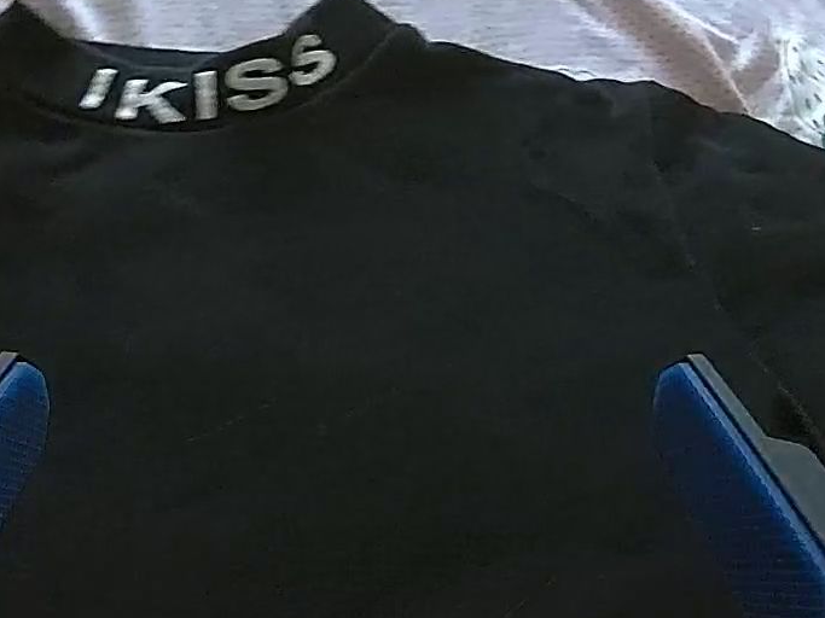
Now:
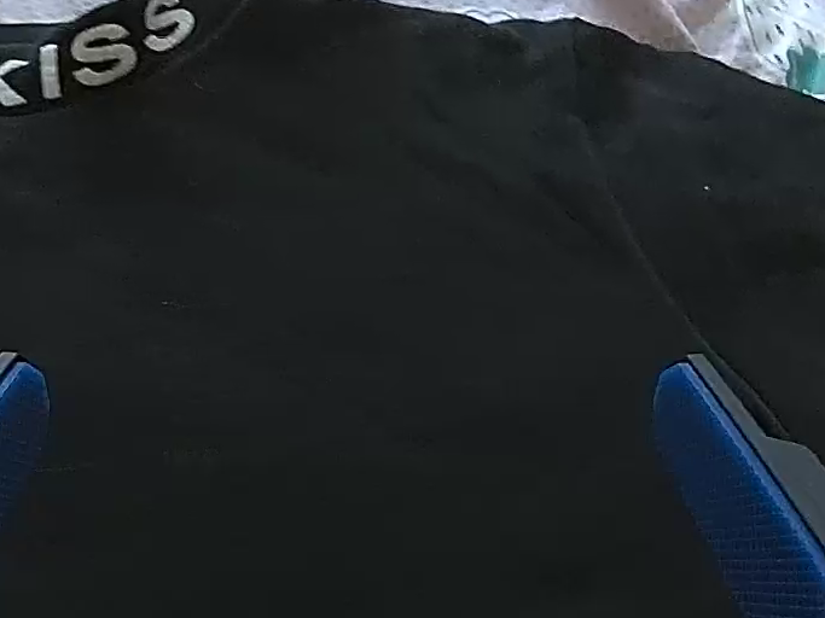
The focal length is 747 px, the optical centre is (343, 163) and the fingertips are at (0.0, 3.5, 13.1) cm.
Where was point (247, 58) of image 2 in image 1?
[378, 96]
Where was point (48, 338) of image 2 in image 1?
[185, 329]
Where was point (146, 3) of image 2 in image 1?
[294, 42]
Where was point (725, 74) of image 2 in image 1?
[772, 135]
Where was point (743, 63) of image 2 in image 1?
[786, 126]
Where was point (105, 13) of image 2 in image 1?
[259, 49]
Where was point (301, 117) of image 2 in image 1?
[427, 151]
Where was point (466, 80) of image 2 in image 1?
[562, 128]
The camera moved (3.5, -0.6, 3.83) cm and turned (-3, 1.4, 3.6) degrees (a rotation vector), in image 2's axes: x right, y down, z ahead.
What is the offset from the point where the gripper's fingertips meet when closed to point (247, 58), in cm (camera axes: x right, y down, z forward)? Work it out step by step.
Match in image 1: (378, 96)
Lens distortion: small
Without the rotation = (378, 96) rotated by (3, -1.4, -3.6) degrees = (354, 55)
Shift in x = 354 − 247 = 107 px
Pixels from centre = 354 − 343 = 11 px
Depth = (focal length × move right − pixels from centre × move ahead) ÷ shift = (747 × 3.5 − 11 × 3.83) ÷ 107 = (2614.5 − 42.13) ÷ 107 = 2572.37 ÷ 107 = 24.0 cm
Right of the camera = (x − centre x) × depth ÷ focal length = (247 − 343) × 24.0 ÷ 747 = -3.1 cm
Down from the camera = (y − centre y) × depth ÷ focal length = (58 − 163) × 24.0 ÷ 747 = -3.4 cm
Offset = (right, down, depth) − fingertips = (-3.1, -3.4, 24.0) − (0.0, 3.5, 13.1) = (-3.1, -6.9, 10.9) cm
Would closing now pinch that exact spot? no
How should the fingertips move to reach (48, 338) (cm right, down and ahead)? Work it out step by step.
Match in image 1: (185, 329)
Lens distortion: too large to triangulate
Depth ≈ 17.7 cm
Right of the camera ≈ -7.5 cm
Down from the camera ≈ 4.5 cm
Offset = (right, down, depth) − fingertips = (-7.5, 4.5, 17.7) − (0.0, 3.5, 13.1) = (-7.5, 1.0, 4.6) cm
Would closing now pinch that exact spot? no
